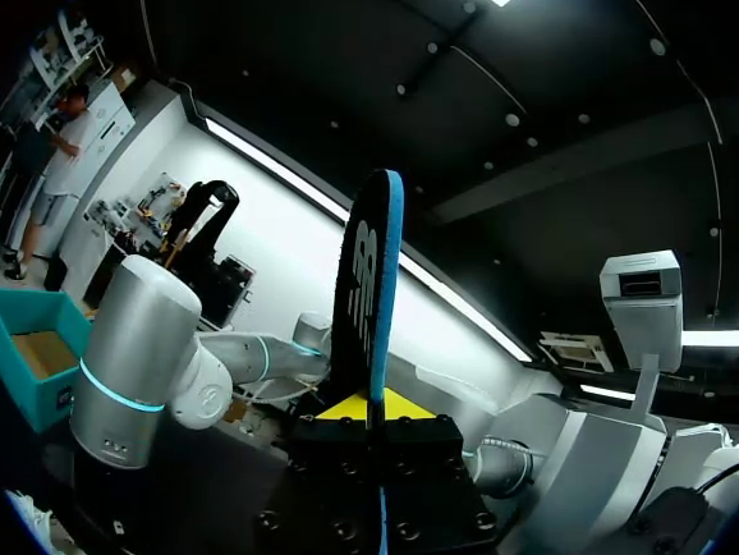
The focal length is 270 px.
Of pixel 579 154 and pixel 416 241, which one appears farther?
pixel 416 241

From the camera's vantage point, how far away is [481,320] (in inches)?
141.87

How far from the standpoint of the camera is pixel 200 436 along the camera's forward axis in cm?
62.1

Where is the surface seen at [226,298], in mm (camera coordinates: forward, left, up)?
(2448, 1435, -202)

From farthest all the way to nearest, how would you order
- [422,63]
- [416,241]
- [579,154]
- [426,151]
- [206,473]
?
[416,241] > [426,151] > [422,63] > [579,154] > [206,473]

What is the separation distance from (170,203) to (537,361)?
5.896 metres

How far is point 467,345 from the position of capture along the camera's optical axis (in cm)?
376.5

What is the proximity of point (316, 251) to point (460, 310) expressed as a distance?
2126 mm

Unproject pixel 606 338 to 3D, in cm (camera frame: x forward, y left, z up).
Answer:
(246.6, -311.4, -77.2)

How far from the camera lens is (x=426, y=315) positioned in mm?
3595

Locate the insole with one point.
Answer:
(366, 281)

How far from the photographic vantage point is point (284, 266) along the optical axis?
301.6 cm

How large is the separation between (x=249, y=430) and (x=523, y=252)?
373.1cm

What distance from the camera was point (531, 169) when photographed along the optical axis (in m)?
1.657

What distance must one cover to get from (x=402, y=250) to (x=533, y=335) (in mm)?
2594

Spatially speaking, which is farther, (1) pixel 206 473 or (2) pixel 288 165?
(2) pixel 288 165

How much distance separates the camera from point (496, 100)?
1.620 meters

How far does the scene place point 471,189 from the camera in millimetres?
2302
